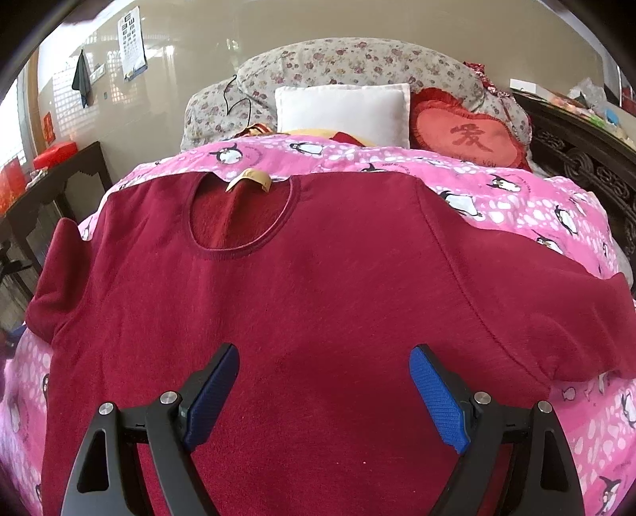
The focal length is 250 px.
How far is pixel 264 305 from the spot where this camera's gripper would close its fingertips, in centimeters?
4.3

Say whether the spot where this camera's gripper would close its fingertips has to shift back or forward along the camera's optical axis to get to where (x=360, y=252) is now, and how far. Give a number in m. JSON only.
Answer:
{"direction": "forward", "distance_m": 0.027}

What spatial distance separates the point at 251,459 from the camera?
0.09m

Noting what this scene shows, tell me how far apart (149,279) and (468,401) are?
0.683 feet

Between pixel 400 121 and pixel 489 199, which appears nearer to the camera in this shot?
pixel 489 199

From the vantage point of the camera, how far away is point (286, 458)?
95mm

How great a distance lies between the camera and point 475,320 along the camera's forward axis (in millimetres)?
117

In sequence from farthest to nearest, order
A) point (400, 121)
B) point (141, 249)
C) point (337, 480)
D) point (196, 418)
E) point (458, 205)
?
point (400, 121) > point (458, 205) > point (141, 249) > point (337, 480) > point (196, 418)

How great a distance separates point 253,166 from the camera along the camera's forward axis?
0.27 meters

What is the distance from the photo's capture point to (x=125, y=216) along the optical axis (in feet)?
0.58

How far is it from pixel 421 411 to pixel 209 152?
35.7 centimetres

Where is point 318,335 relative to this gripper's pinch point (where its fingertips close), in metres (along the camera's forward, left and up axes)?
(-0.001, 0.002, 0.008)

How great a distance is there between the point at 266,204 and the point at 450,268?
147 millimetres

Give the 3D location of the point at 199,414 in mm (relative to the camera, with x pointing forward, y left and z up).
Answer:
(67, 40, -45)

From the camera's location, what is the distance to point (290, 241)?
0.17 metres

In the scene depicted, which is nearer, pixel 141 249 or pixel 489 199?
pixel 141 249

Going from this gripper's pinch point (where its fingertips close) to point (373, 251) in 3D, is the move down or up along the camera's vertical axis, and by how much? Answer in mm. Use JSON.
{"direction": "up", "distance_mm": 56}

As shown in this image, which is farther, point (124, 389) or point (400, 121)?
point (400, 121)

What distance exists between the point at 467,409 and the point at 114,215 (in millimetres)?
297

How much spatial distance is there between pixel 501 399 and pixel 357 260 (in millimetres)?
120

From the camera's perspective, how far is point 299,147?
329 millimetres

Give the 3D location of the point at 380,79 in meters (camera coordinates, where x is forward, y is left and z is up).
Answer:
(0.564, -0.192, 0.640)

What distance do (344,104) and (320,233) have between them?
1.919 feet

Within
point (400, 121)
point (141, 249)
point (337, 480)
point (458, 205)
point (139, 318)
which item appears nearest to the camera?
point (337, 480)

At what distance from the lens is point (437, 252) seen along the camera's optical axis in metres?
0.14

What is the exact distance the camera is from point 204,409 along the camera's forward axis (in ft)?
0.23

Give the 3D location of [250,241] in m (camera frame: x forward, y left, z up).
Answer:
(0.171, 0.050, 0.029)
